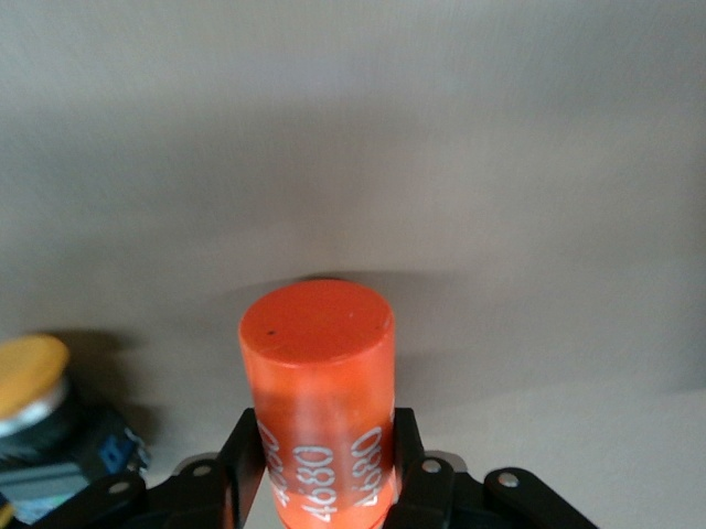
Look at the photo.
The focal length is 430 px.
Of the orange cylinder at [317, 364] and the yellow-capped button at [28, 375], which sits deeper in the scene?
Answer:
yellow-capped button
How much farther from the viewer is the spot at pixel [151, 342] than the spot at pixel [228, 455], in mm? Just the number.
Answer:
38
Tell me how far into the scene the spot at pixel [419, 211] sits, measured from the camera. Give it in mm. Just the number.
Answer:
143
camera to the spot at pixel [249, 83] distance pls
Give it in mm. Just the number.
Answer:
123
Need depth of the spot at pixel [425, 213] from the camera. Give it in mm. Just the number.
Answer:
143
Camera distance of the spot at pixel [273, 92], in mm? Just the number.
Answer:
125
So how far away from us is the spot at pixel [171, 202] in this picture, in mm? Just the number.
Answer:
139
